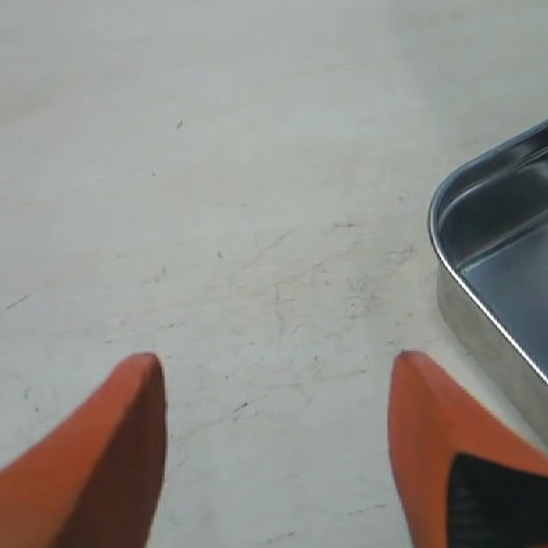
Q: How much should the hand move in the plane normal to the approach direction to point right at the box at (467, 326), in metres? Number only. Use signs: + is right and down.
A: +0.080, +0.058
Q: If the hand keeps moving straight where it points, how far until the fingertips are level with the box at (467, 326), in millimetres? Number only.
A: 134
